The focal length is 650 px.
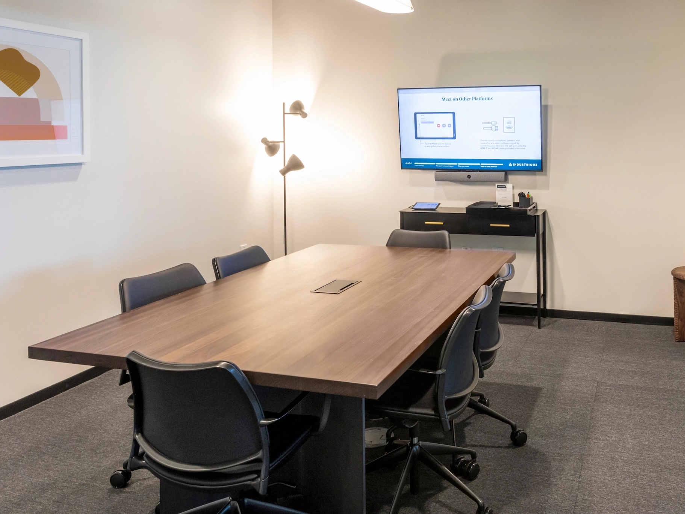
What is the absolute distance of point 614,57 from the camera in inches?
198

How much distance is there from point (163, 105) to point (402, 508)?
338 cm

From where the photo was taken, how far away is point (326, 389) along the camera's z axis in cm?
193

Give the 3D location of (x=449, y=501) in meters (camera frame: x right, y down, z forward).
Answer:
(0.44, 1.02, 2.69)

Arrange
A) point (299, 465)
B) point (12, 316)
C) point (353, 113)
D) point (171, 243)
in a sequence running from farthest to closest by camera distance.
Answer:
point (353, 113)
point (171, 243)
point (12, 316)
point (299, 465)

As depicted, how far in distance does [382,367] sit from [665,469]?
168 cm

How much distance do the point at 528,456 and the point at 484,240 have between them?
2809mm

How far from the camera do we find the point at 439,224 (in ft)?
17.9

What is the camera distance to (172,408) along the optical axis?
201 centimetres

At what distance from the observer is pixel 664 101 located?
194 inches

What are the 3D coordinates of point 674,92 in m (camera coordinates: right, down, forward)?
(2.52, -1.25, 4.89)

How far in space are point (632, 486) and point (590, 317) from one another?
281 centimetres

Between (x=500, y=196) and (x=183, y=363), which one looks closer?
(x=183, y=363)

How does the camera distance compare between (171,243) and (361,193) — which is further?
(361,193)

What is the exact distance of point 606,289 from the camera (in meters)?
5.30

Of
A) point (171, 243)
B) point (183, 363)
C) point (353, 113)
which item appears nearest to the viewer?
point (183, 363)

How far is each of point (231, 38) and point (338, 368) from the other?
4.25 meters

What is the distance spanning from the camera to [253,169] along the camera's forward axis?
6.00 m

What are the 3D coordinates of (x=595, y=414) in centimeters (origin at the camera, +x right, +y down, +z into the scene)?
(137, 85, 349)

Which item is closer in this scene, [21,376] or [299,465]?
[299,465]

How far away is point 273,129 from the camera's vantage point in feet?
20.7

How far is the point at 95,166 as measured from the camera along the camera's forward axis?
4.13m

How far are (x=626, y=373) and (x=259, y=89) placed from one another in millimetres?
3927
